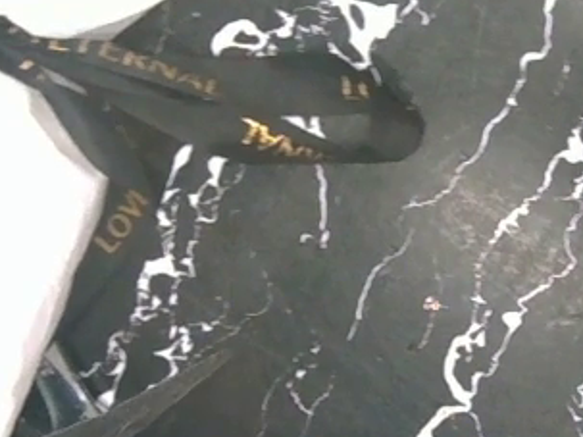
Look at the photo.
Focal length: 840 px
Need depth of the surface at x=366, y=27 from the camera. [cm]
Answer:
31.3
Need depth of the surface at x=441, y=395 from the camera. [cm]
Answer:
32.9
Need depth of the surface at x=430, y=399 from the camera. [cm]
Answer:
33.2
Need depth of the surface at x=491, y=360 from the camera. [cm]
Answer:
31.7
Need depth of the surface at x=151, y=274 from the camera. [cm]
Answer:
37.4
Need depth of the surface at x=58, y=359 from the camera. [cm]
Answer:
39.9
